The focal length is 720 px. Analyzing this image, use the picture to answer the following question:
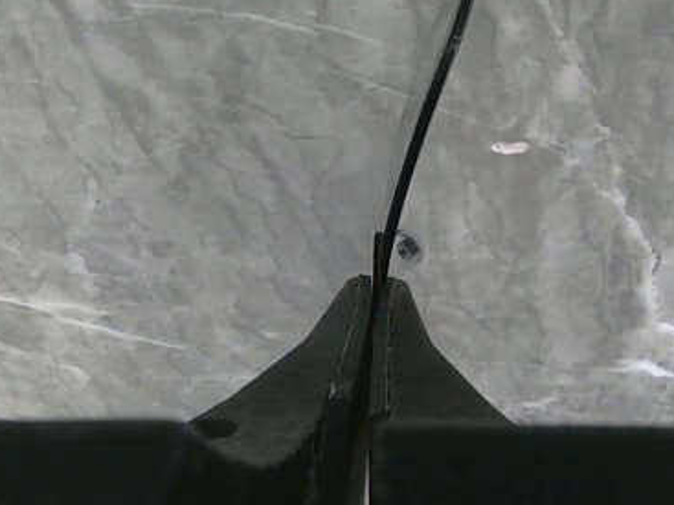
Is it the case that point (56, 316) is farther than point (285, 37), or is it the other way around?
point (56, 316)

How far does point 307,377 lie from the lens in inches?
3.73

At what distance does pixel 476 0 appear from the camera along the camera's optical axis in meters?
0.14

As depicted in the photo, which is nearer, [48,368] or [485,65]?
[485,65]

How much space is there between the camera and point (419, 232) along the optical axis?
0.18 metres

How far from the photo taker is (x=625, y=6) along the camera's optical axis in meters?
0.14

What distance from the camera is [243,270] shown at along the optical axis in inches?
7.19

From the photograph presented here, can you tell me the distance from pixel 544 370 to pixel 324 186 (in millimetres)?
92

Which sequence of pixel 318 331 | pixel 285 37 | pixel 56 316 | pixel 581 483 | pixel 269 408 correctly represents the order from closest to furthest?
pixel 581 483
pixel 269 408
pixel 318 331
pixel 285 37
pixel 56 316

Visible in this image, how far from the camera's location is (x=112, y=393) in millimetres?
206

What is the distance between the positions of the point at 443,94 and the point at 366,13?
2.5cm

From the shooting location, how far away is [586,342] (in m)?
0.20

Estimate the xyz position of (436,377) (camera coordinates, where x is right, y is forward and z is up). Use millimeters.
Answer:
(13, 93, -16)

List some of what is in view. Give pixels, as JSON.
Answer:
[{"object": "thin black wire-framed sunglasses", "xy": [430, 96]}]

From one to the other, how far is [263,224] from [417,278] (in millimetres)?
42

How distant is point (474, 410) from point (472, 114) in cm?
9.3

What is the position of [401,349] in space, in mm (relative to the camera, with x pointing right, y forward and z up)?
(9, 104, -14)

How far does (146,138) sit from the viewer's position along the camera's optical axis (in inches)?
6.27
